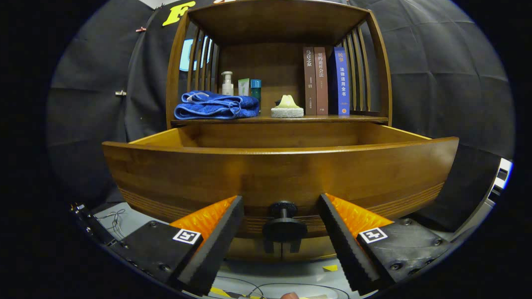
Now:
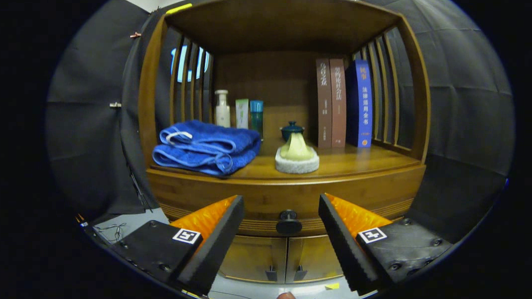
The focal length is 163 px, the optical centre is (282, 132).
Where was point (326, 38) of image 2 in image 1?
[312, 31]
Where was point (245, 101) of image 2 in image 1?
[246, 80]
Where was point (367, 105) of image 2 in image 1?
[345, 81]
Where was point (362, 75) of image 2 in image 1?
[339, 58]
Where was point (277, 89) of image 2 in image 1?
[272, 73]
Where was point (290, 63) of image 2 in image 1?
[283, 52]
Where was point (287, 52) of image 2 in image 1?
[281, 43]
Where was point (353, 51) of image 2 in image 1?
[336, 42]
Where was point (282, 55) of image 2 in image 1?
[276, 46]
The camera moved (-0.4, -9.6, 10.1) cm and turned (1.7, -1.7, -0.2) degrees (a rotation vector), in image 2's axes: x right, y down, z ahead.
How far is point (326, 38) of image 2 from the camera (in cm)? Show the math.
Same point in image 1: (312, 31)
Lens distortion: too large to triangulate
Estimated depth ≈ 40.5 cm
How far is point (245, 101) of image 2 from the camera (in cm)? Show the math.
Same point in image 1: (246, 80)
Lens distortion: too large to triangulate
Estimated depth ≈ 45.8 cm
